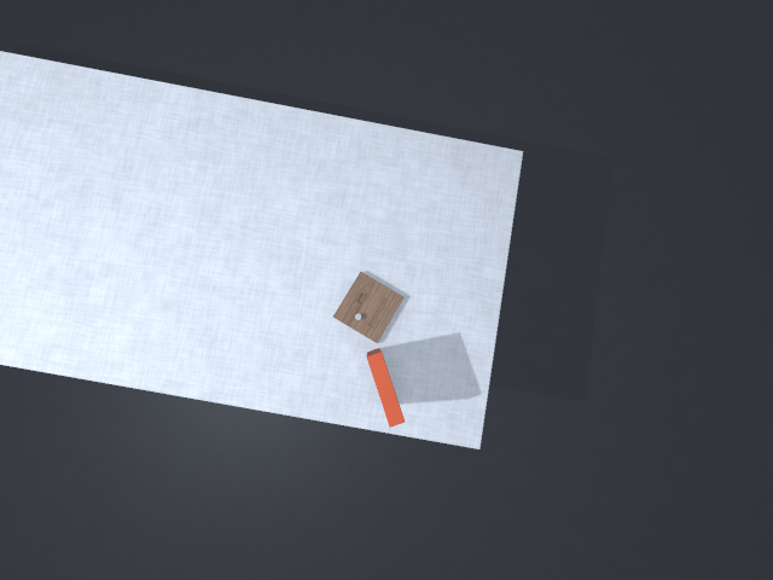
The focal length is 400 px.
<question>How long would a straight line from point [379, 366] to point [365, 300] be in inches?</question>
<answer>9</answer>
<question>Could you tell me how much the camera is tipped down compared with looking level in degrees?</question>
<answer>83</answer>
